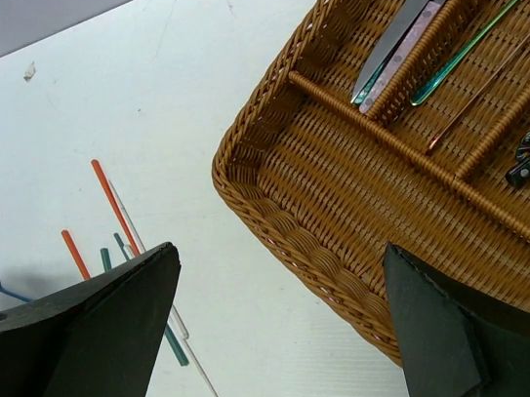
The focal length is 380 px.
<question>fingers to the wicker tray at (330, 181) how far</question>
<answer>Right now, the wicker tray is 0.226 meters from the gripper tips.</answer>
